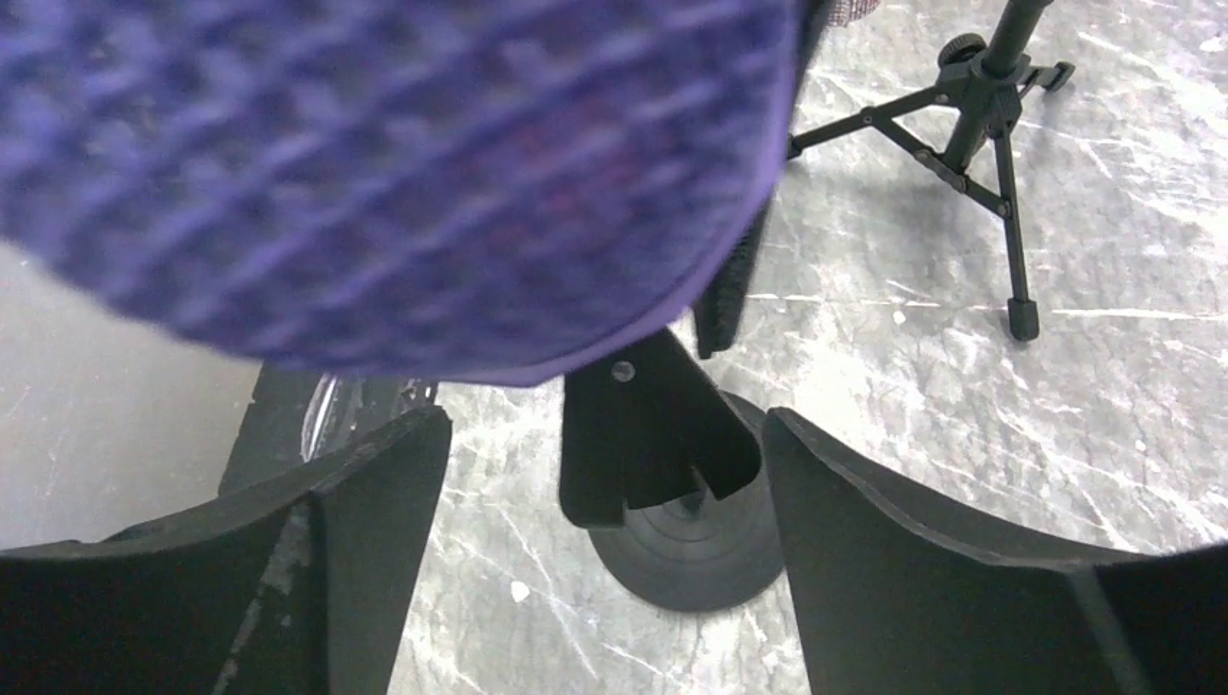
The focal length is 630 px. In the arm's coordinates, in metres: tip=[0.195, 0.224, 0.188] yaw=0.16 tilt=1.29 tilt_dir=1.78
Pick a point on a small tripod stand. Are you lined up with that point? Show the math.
Small tripod stand: pixel (986, 68)
Where the gripper would land if it went straight down: (676, 528)
Offset right in the image: about 0.156 m
Offset up in the image: about 0.186 m
Image right, in the arm's axes = (cos(yaw), sin(yaw)) = (cos(0.16), sin(0.16)) = (0.987, 0.159)
Image up, in the arm's axes = (-sin(yaw), cos(yaw)) = (-0.159, 0.987)
Move = offset right * image right + offset up * image up = 0.156 * (0.987, 0.159) + 0.186 * (-0.159, 0.987) = (0.124, 0.208) m
Target = tip + move = (0.195, 0.224) + (0.124, 0.208) = (0.319, 0.432) m
Distance to move = sqrt(0.124^2 + 0.208^2) = 0.242 m
Lined up (within 0.02 m)? 0.242 >= 0.02, so no
